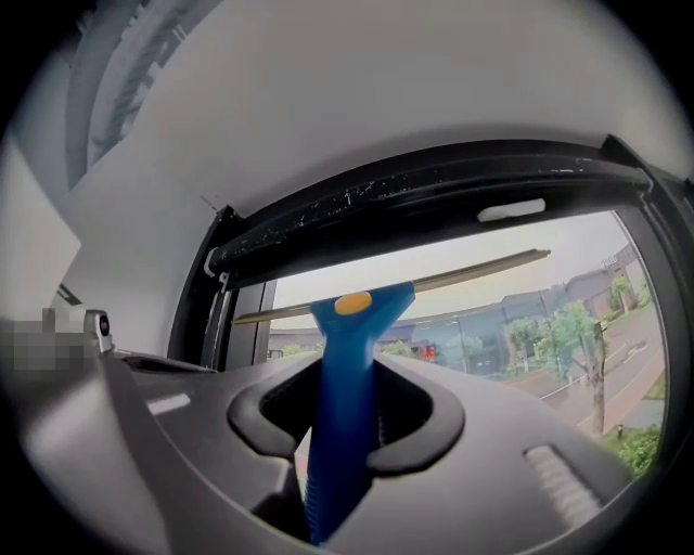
Prompt: Which of the spot at pixel (364, 240) and the spot at pixel (349, 140) is at the front, depth-wise?
Response: The spot at pixel (364, 240)

Prompt: Measure the spot at pixel (463, 139) to the spot at pixel (364, 240), straight line. Report lengths in inches.
Response: 9.1 inches

Prompt: How far does the spot at pixel (333, 186) lie from the point of view of this shot (inches)?
Response: 9.1 inches

Prompt: Which is closest to the camera between the spot at pixel (320, 186) and the spot at pixel (287, 137)?
Response: The spot at pixel (287, 137)

Prompt: What's the depth of the spot at pixel (364, 125) in this frame (inches)?
Response: 6.9 inches

Prompt: What depth would a depth sensor at the camera report for the spot at pixel (463, 139) (inches)?
Response: 6.9 inches

Prompt: How long would a straight line from the spot at pixel (349, 140) to the spot at pixel (333, 186) be (inches)?
Response: 2.8 inches

